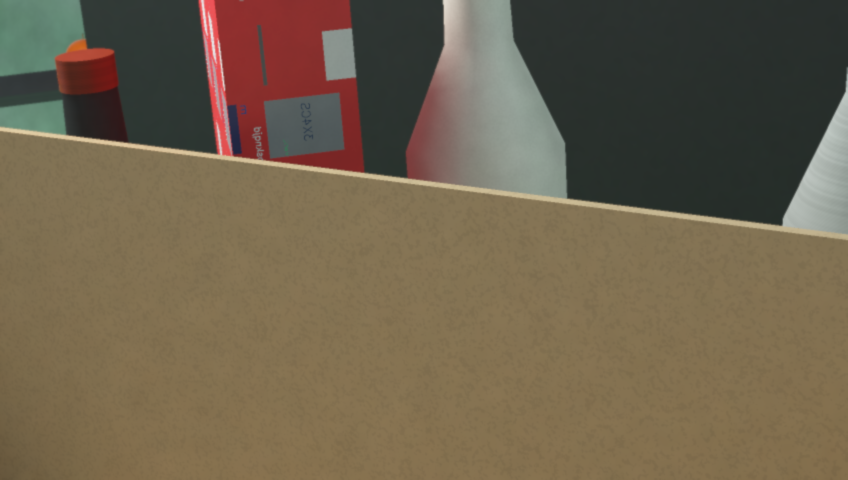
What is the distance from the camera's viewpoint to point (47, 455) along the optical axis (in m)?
0.687

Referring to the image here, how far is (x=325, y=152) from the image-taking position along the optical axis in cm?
59.2

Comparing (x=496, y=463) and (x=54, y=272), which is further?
(x=54, y=272)

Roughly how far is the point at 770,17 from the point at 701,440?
476 mm

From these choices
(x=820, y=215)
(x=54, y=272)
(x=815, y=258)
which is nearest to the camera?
(x=815, y=258)

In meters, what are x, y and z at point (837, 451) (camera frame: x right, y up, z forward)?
(0.133, -0.068, 0.449)

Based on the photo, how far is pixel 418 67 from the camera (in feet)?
3.471

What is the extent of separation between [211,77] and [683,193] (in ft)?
1.257

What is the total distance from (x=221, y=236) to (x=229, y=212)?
1.3 cm

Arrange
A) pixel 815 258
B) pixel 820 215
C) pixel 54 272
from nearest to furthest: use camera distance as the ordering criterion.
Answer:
pixel 815 258 → pixel 820 215 → pixel 54 272

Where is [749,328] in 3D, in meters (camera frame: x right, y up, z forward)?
(0.105, -0.029, 0.453)

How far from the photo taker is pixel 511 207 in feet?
1.603

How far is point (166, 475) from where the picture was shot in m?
0.641

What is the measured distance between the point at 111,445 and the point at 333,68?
213 millimetres

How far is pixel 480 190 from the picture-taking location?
49.6 centimetres

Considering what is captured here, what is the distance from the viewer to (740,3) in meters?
0.894

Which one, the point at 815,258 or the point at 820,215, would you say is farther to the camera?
the point at 820,215

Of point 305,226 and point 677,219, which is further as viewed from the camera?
point 305,226

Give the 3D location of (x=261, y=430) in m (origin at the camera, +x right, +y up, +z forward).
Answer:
(-0.069, -0.081, 0.596)

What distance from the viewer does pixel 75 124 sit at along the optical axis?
719 millimetres

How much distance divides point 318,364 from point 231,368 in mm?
49

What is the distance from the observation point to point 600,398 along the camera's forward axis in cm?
49.4

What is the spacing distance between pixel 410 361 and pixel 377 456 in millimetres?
50
